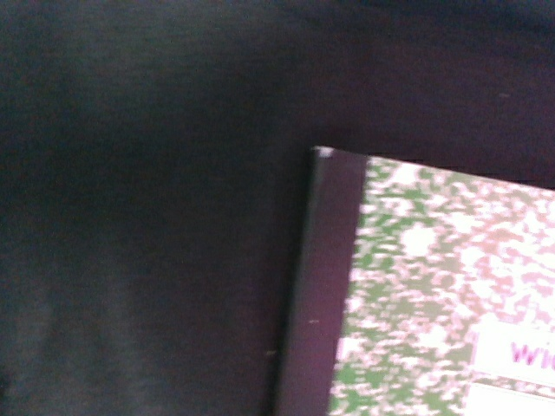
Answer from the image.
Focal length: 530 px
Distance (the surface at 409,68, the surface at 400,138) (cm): 2.5
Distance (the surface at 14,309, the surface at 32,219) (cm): 3.2
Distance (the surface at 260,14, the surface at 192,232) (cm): 8.0
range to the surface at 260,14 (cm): 18.5
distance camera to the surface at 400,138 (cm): 18.5
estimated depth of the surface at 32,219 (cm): 18.6
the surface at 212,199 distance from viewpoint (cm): 18.6
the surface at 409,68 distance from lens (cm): 18.6
